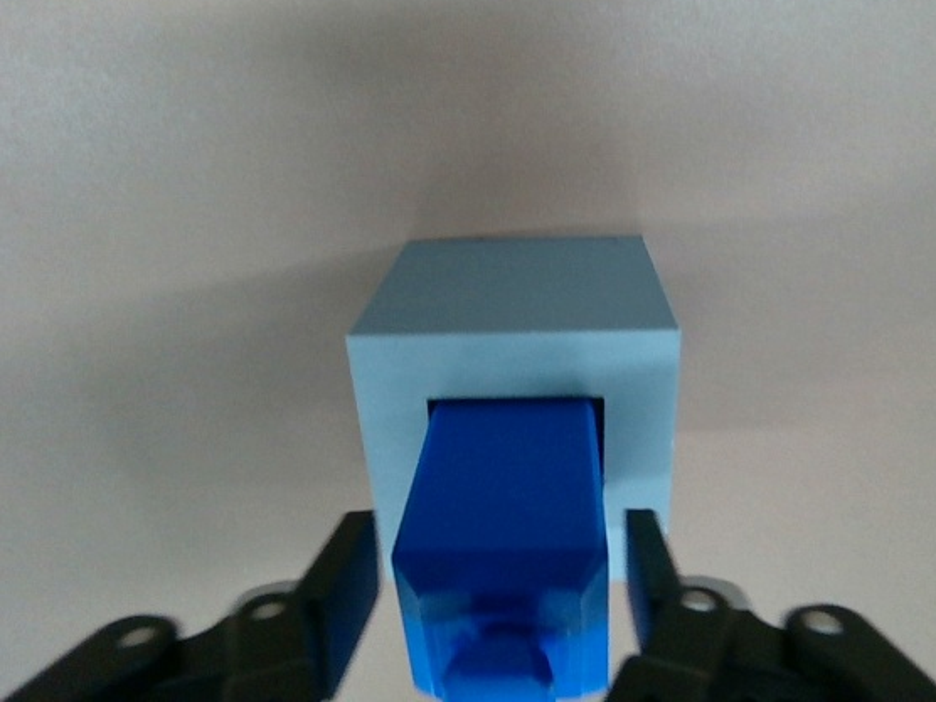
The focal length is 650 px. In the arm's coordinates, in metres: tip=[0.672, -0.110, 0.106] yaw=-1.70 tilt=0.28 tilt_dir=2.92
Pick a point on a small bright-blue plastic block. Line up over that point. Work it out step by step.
Small bright-blue plastic block: pixel (499, 554)
Spot straight below the gripper: (505, 521)
Gap right in the picture ≈ 0.000 m
Gap up in the picture ≈ 0.012 m (as if seen from straight overhead; perspective puts the point's pixel below the landing spot)
Picture right, in the arm's axes = (cos(yaw), sin(yaw)) = (cos(-1.70), sin(-1.70)) = (-0.129, -0.992)
Picture up, in the arm's axes = (-sin(yaw), cos(yaw)) = (0.992, -0.129)
Move = gap right · picture right + gap up · picture up = 0.000 · (-0.129, -0.992) + 0.012 · (0.992, -0.129) = (0.012, -0.002) m
New position = tip + move = (0.672, -0.110) + (0.012, -0.002) = (0.684, -0.112) m
Distance to move = √(0.012² + (-0.002)²) = 0.012 m
Already lined up (within 0.02 m)? 0.012 < 0.02, so yes
